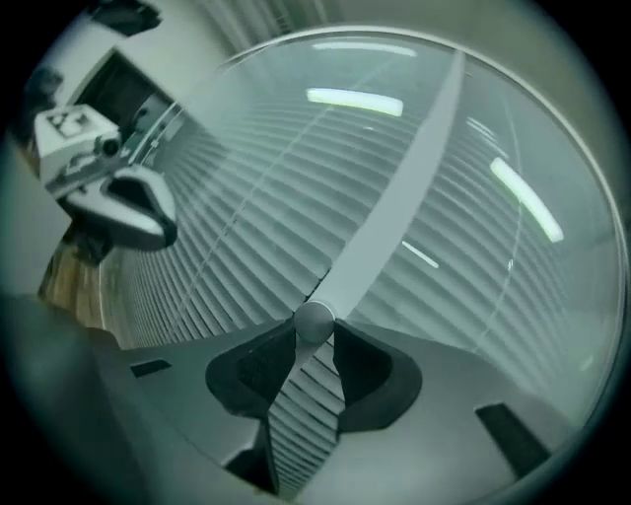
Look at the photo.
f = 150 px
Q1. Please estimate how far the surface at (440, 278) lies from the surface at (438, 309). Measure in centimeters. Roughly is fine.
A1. I get 3 cm.

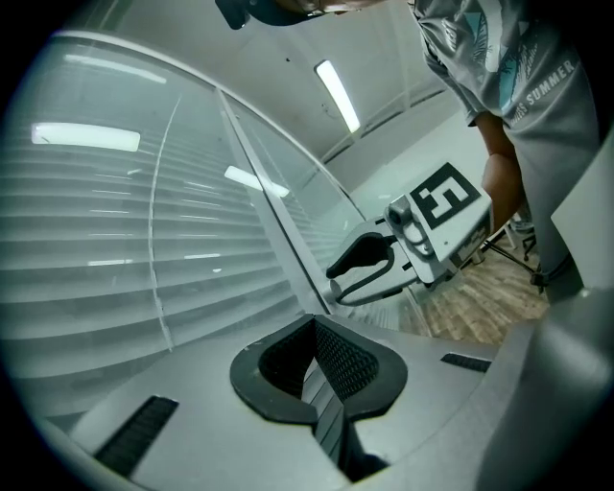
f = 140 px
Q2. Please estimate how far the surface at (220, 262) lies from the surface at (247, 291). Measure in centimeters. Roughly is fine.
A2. I get 5 cm.

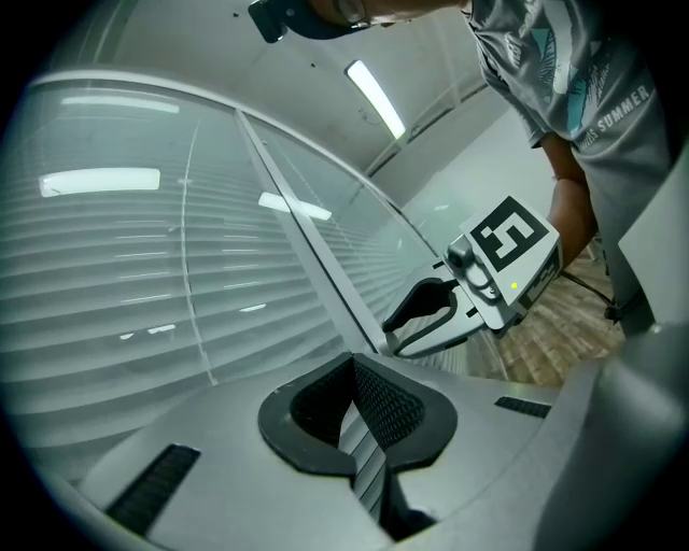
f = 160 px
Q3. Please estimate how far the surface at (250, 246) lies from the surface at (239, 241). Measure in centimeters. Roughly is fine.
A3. I get 2 cm.

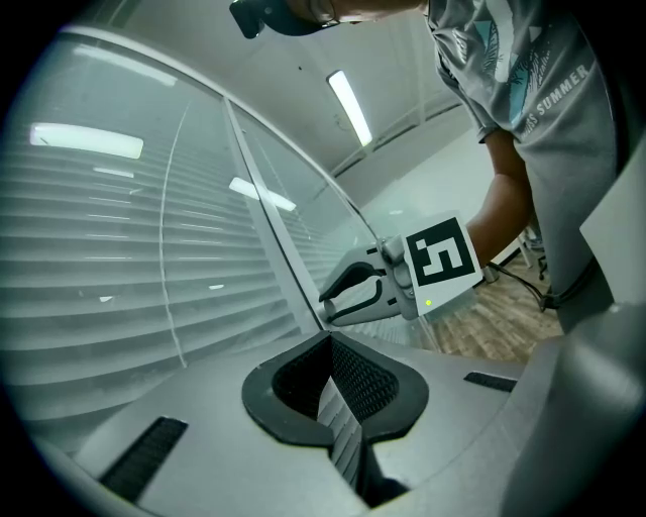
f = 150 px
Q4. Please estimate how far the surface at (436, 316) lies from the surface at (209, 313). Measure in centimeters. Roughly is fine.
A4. I get 339 cm.

